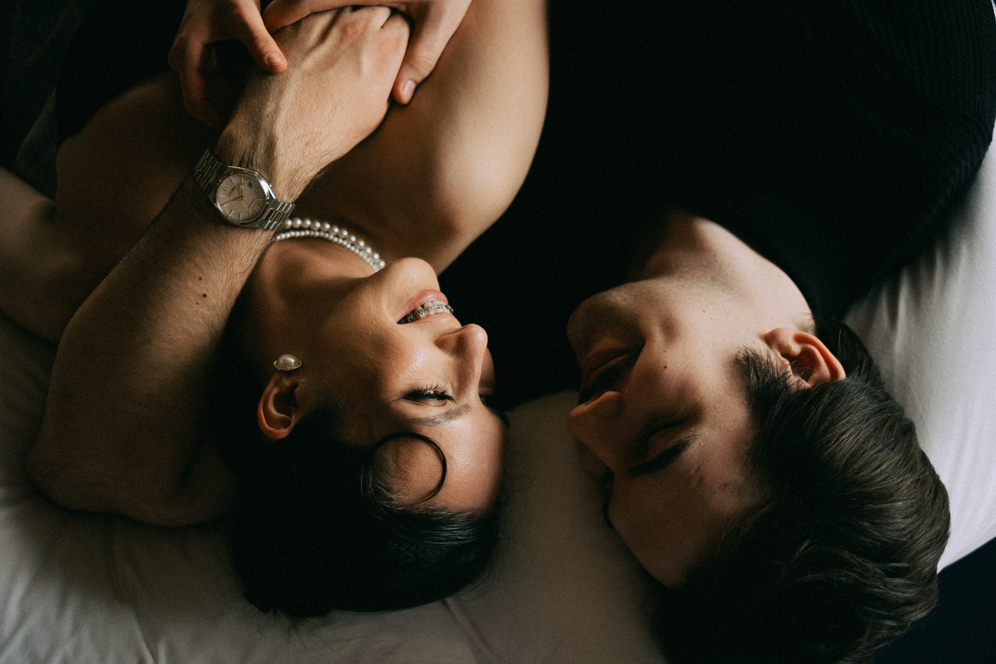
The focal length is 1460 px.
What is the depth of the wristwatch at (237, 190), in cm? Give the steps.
Edges: (197, 163), (281, 225)
True size ≈ 7.2 cm
Size in the image = sqrt((281 - 197)^2 + (225 - 163)^2) = 104 px
Depth = focal length * true size / size in the image = 1460 * 7.2 / 104 = 101.1 cm
